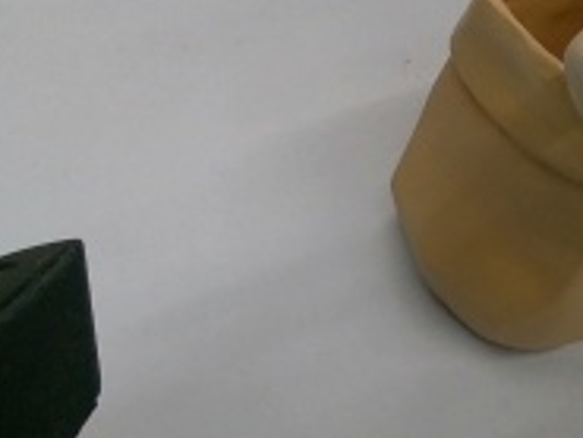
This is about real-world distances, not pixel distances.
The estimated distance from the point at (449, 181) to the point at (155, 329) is 7.9 cm.
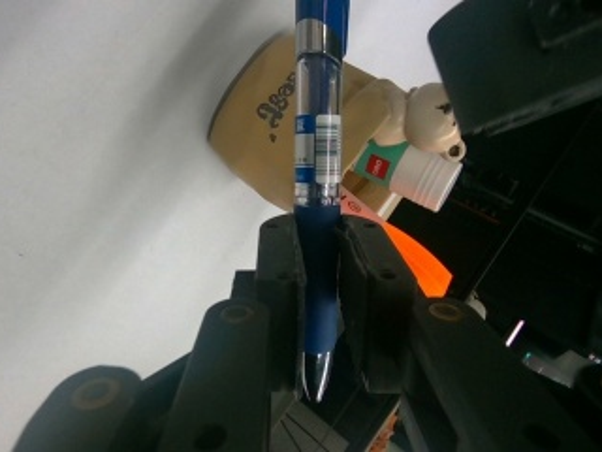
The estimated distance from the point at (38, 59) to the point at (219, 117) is 8.0 cm.
